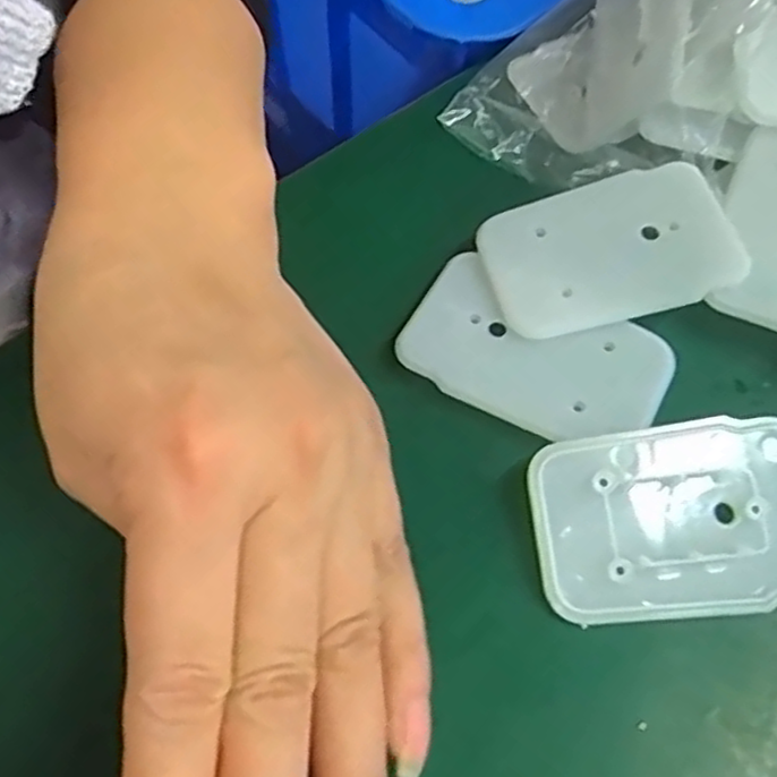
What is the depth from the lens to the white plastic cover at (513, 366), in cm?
20.9
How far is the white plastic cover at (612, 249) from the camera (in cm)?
21.6
